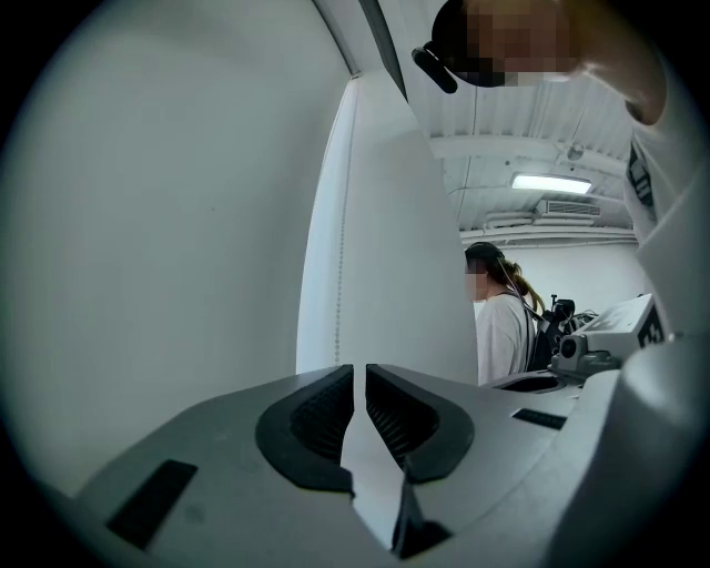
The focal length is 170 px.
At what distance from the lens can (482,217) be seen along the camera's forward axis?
6.607 ft

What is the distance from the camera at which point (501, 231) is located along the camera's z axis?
177.4 cm

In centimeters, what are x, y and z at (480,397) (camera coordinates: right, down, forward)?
(5.4, 5.1, 5.5)

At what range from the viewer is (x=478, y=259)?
55.0cm

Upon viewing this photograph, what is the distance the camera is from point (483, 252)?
0.542 m

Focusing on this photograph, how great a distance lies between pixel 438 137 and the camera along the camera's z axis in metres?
1.099

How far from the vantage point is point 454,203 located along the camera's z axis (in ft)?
6.104

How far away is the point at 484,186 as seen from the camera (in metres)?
1.513

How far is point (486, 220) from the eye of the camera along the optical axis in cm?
198.5

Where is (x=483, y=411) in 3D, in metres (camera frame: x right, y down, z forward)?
(0.049, 0.050, 0.047)

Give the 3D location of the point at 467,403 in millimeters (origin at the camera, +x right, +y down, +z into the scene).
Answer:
(46, 51, 54)

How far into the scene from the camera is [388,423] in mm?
76
